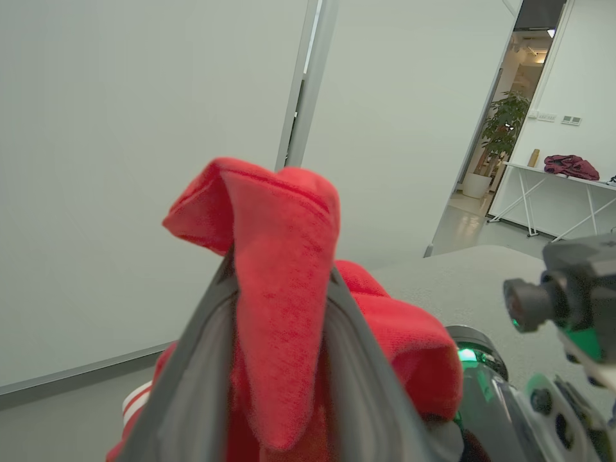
- camera range to the spot at pixel (42,387): 0.59 meters
- range the spot at pixel (136,129) to the spot at pixel (282,124): 0.33 meters
- depth of the spot at pixel (99,69): 0.43 meters
- farther from lens, the spot at pixel (282,124) or the spot at pixel (136,129): the spot at pixel (282,124)
- distance from camera to the spot at pixel (425,301): 0.63 meters
- 3D distance between the spot at pixel (42,387) and the spot at pixel (430,160): 1.37 meters
- estimated depth of the spot at pixel (310,96): 0.74 meters
